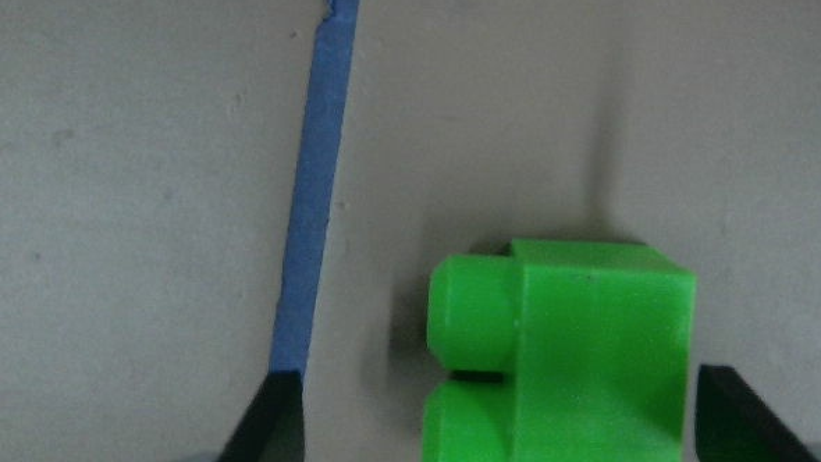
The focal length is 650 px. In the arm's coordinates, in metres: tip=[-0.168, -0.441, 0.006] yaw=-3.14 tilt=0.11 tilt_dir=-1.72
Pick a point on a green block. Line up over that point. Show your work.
Green block: at (582, 324)
Going straight down, the gripper lands at: (495, 383)
Offset right in the picture ~ 0.017 m
Offset up in the picture ~ 0.020 m
Picture right, in the arm's axes = (cos(yaw), sin(yaw)) = (cos(-3.14), sin(-3.14)) = (-1.000, -0.002)
Picture up, in the arm's axes = (-sin(yaw), cos(yaw)) = (0.002, -1.000)
Move = offset right * picture right + offset up * picture up = 0.017 * (-1.000, -0.002) + 0.020 * (0.002, -1.000) = (-0.017, -0.020) m
Target = tip + move = (-0.168, -0.441) + (-0.017, -0.020) = (-0.185, -0.461) m
Distance to move = sqrt((-0.017)**2 + (-0.020)**2) = 0.026 m
Already lined up (within 0.02 m)? 0.026 >= 0.02, so no
